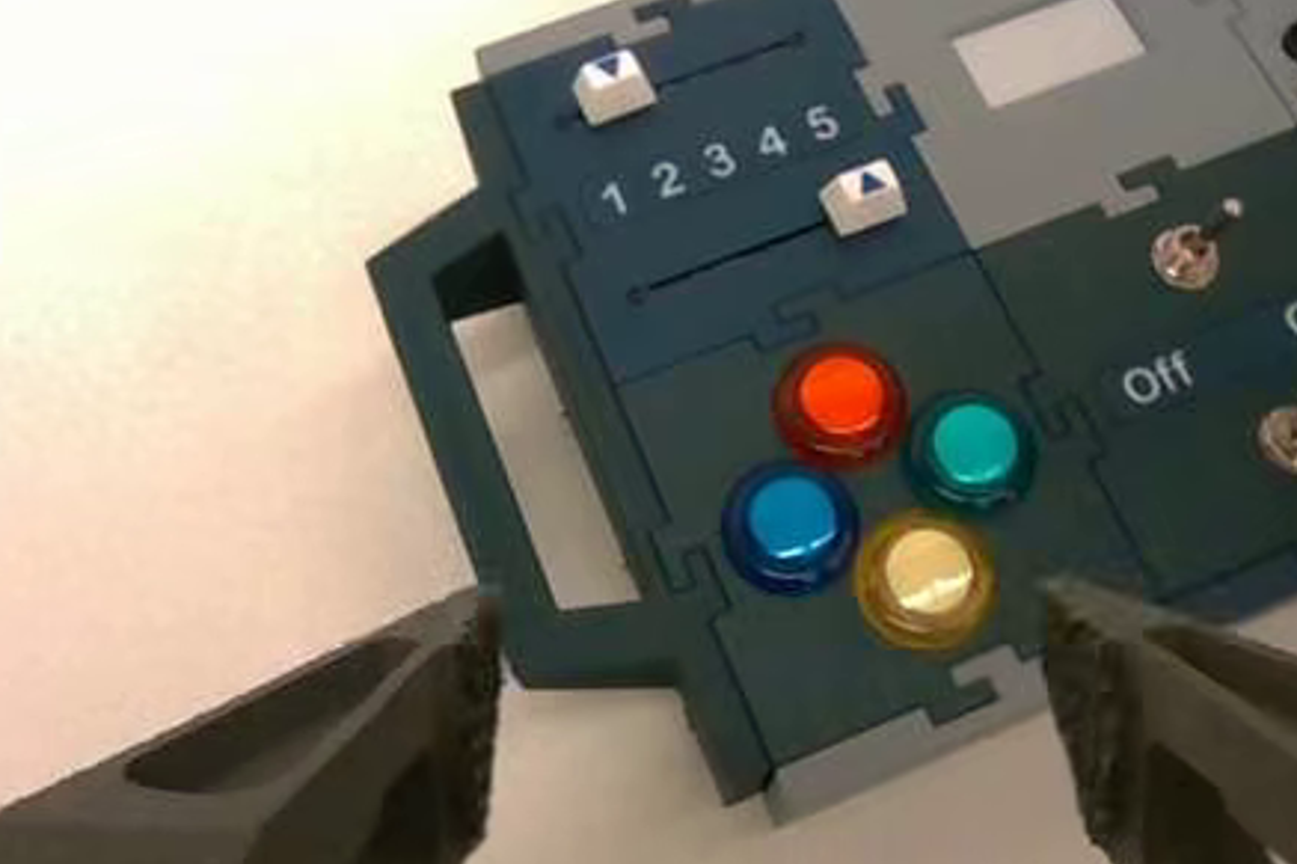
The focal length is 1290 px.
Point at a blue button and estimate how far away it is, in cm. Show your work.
Pixel: (796, 529)
Endpoints: (725, 509), (849, 550)
Span in the image = sqrt((849 - 725)^2 + (550 - 509)^2) = 131 px
Real span: about 3.1 cm
Distance from the camera = focal length * real span / span in the image = 1290 * 3.1 / 131 = 30.5 cm
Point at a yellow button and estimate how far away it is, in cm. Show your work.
Pixel: (921, 574)
Endpoints: (855, 561), (993, 607)
Span in the image = sqrt((993 - 855)^2 + (607 - 561)^2) = 145 px
Real span: about 3.3 cm
Distance from the camera = focal length * real span / span in the image = 1290 * 3.3 / 145 = 29.4 cm
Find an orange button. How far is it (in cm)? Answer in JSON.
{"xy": [835, 405], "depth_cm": 30.8}
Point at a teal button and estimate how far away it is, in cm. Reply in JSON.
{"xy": [972, 452], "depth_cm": 30.3}
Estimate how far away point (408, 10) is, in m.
0.463
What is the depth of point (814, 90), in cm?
34.8
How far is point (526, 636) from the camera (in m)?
0.309
